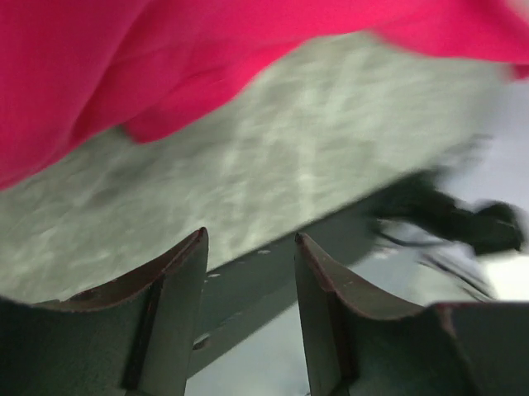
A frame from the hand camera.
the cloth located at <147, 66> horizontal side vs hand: left
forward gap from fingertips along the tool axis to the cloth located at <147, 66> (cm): 5.2
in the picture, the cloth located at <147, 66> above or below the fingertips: above
